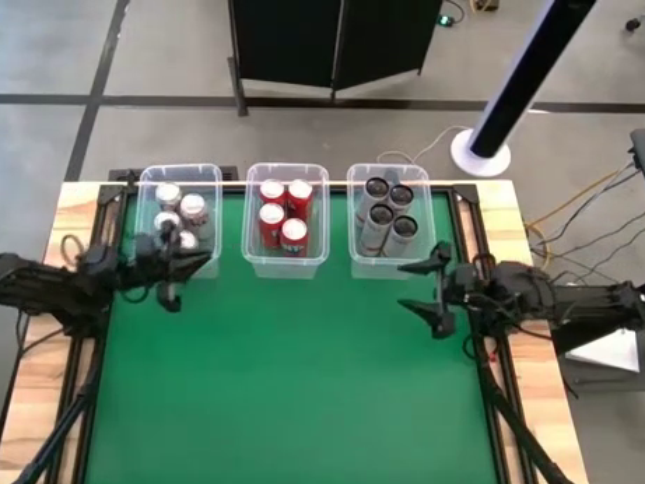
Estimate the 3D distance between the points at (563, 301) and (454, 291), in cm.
21.0
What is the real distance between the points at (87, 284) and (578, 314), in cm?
98.0
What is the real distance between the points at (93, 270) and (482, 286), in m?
0.72
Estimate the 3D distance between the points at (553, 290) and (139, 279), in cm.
79.5
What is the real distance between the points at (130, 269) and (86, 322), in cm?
16.4
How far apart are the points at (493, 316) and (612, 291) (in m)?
0.21
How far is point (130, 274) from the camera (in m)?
0.87
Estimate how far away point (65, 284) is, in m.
0.82
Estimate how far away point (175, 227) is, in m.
0.92
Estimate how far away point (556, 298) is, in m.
0.84
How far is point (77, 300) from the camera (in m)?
0.86
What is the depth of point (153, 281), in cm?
87.3
